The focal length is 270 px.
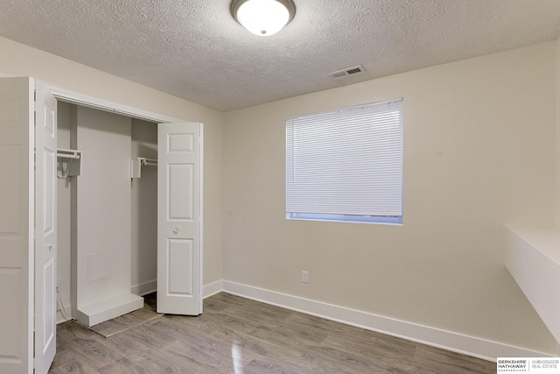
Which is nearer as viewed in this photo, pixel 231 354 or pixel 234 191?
pixel 231 354

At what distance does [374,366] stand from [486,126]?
2219 mm

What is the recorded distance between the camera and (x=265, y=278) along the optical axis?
3.57 meters

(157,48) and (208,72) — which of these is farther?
(208,72)

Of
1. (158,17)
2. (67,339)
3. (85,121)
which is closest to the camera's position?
(158,17)

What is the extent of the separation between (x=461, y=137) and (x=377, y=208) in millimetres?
990

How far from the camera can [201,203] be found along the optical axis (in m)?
3.18

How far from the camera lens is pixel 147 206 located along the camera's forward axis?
12.7ft

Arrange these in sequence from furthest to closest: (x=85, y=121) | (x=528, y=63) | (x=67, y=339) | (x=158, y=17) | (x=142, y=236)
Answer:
(x=142, y=236) → (x=85, y=121) → (x=67, y=339) → (x=528, y=63) → (x=158, y=17)

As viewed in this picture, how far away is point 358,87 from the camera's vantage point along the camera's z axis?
2.90m

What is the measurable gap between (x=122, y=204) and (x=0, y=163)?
65.3 inches

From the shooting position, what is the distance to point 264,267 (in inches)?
141

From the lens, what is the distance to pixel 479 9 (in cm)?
171

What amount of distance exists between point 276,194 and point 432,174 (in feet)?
5.81

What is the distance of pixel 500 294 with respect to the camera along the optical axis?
223 cm

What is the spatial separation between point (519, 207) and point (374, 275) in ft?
4.47

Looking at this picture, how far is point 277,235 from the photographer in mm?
3484

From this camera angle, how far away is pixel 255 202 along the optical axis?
3.67 m

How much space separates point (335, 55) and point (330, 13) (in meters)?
0.56

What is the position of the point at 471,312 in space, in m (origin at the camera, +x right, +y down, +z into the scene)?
(1.66, 1.08, 2.34)

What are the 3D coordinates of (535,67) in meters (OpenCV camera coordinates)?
(2.02, -0.95, 2.14)

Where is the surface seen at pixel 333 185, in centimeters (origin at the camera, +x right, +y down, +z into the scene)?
(62, -2, 311)

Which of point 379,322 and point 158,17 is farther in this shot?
point 379,322
